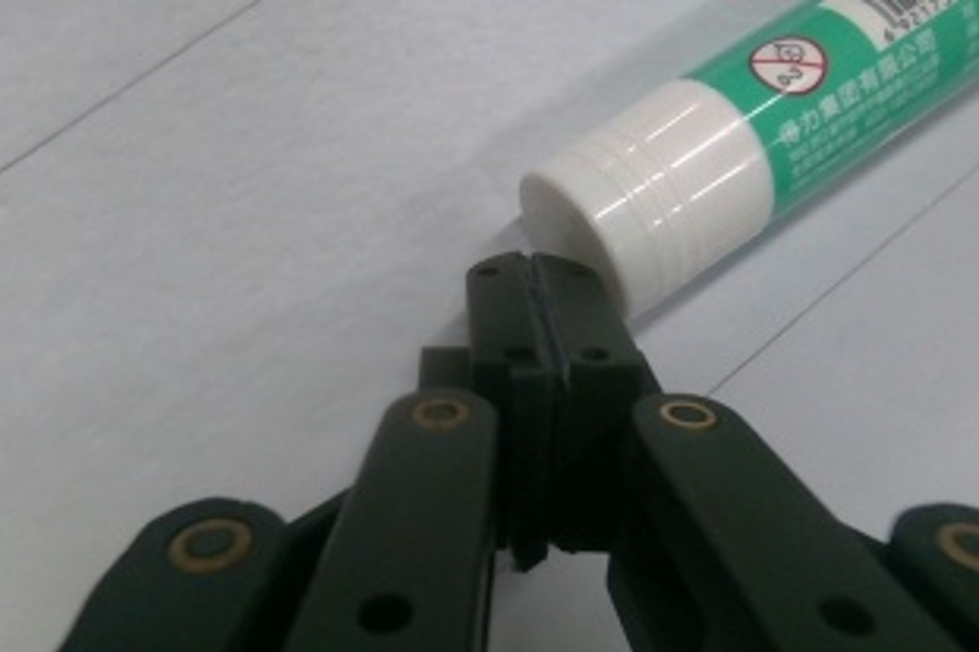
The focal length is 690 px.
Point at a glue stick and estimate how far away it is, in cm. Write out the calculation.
Pixel: (662, 193)
Edge pixels: (740, 41), (834, 175)
Apparent span = √((834 - 740)² + (175 - 41)²) = 164 px
Real span ≈ 2.5 cm
Depth = focal length · real span / apparent span = 690 · 2.5 / 164 = 10.5 cm
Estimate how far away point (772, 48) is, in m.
0.101
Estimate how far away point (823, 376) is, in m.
0.116
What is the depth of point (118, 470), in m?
0.099
